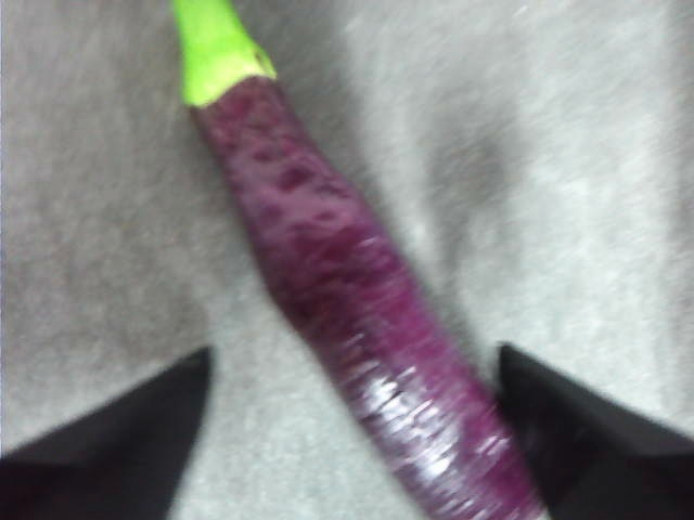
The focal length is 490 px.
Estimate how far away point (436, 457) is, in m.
0.120
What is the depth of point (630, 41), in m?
0.168
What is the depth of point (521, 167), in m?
0.163
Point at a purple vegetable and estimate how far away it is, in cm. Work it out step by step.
Pixel: (338, 278)
Edges: (311, 346), (415, 279)
Apparent size = √((415 - 311)² + (346 - 279)²) = 124 px
Real size ≈ 3.1 cm
Depth = focal length × real size / apparent size = 490 × 3.1 / 124 = 12.2 cm
